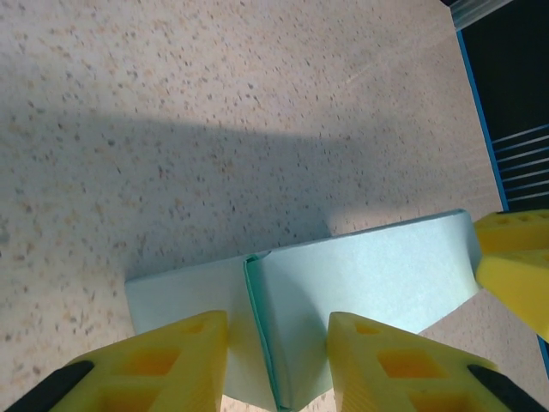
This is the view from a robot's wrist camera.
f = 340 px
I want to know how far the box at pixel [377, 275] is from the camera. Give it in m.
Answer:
0.116m.
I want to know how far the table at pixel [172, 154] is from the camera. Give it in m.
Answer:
0.189m.
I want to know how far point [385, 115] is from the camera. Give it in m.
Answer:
0.359m.
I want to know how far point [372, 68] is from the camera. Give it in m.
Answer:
0.363m.
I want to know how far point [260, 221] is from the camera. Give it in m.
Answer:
0.219m.
